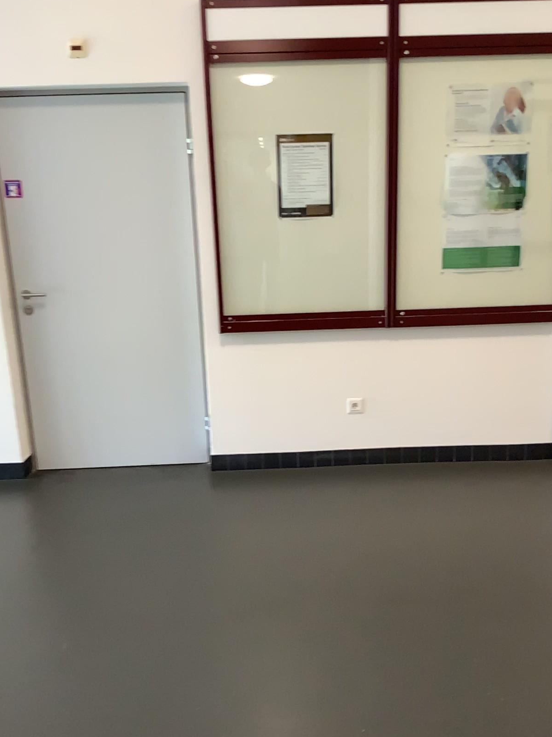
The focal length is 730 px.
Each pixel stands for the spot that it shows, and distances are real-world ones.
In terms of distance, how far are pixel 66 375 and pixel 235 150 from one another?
61.0 inches

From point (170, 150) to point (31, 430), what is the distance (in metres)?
1.74

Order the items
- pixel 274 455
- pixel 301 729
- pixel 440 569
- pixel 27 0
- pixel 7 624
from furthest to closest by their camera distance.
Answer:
1. pixel 274 455
2. pixel 27 0
3. pixel 440 569
4. pixel 7 624
5. pixel 301 729

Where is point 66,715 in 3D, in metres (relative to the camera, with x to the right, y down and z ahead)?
(-0.64, 1.06, 2.25)

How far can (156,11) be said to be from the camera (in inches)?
139

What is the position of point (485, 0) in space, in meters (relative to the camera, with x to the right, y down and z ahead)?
(1.01, -1.77, 3.52)

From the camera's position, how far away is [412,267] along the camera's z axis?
3853mm

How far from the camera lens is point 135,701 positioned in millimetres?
2303

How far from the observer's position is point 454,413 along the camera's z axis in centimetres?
408

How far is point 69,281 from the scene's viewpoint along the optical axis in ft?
13.1

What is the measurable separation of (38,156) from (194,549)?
214 cm

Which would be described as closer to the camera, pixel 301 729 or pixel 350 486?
pixel 301 729

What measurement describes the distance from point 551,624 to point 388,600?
0.59 meters

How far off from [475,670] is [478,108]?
8.60ft

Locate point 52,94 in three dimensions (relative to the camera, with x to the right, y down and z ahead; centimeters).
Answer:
(-112, -137, 371)

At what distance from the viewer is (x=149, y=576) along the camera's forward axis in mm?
3036

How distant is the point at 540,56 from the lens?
3565 mm

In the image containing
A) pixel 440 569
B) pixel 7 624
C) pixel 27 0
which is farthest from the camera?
pixel 27 0

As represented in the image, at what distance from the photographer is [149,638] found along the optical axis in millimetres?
2615

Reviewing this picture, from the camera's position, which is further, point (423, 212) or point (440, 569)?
point (423, 212)

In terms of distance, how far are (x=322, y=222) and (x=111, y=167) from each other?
1132 millimetres

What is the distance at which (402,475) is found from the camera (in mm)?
3947

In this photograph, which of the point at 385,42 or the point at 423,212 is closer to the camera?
the point at 385,42
